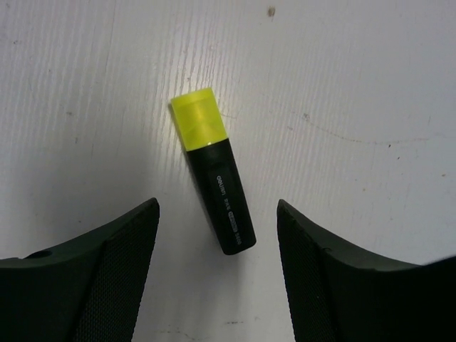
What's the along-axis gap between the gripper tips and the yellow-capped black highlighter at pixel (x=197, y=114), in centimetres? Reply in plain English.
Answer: The fingertips would come level with the yellow-capped black highlighter at pixel (x=197, y=114) after a forward move of 4.7 centimetres.
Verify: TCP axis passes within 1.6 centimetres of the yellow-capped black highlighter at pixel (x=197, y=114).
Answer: No
